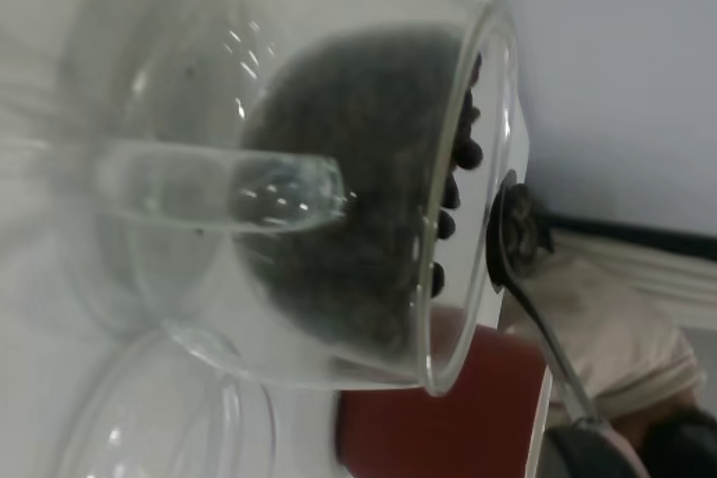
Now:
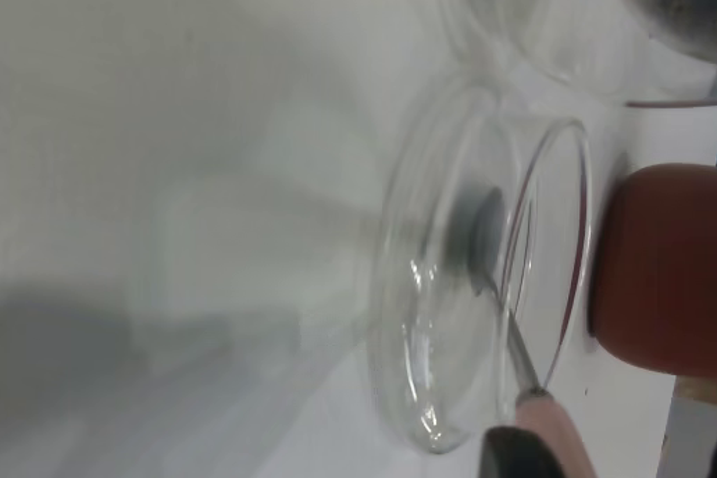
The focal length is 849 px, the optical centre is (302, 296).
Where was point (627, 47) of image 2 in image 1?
hidden
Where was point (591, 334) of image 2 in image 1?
[339, 462]
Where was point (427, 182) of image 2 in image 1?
[99, 437]
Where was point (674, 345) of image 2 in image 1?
out of view
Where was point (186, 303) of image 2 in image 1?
out of view
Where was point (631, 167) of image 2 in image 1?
hidden
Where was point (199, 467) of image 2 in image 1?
out of view
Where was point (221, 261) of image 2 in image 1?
out of view
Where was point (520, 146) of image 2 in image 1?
[226, 353]
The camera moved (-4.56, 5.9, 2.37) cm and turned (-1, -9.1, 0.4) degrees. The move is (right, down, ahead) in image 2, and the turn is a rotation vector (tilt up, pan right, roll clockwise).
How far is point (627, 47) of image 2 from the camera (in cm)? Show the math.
Same point in image 1: hidden, so can't triangulate
Depth by eye: about 35.8 cm
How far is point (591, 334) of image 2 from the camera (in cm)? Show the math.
Same point in image 1: (339, 462)
Lens distortion: small
With the camera's turn undone = (339, 462) rotated by (1, 9.1, -0.4) degrees = (477, 449)
Disparity in y = 449 - 334 = 115 px
Pixels from centre = 449 - 296 = 153 px
Depth = (focal length * move down - pixels from centre * move ahead) / disparity = (849 * 5.9 - 153 * 2.37) / 115 = (5009.1 - 362.61) / 115 = 4646.49 / 115 = 40.4 cm
